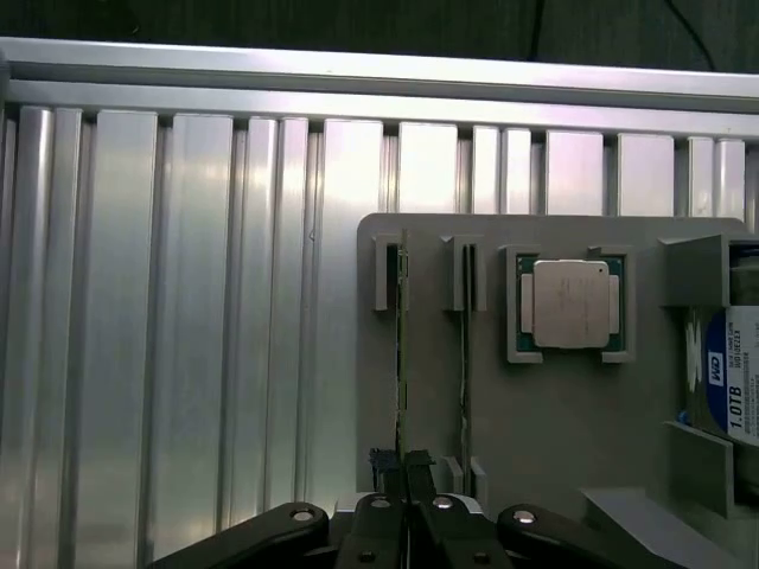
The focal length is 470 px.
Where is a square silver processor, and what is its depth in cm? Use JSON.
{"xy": [571, 295], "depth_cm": 22.6}
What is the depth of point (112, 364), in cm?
23.9
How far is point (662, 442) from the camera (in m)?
0.240
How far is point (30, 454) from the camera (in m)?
0.237
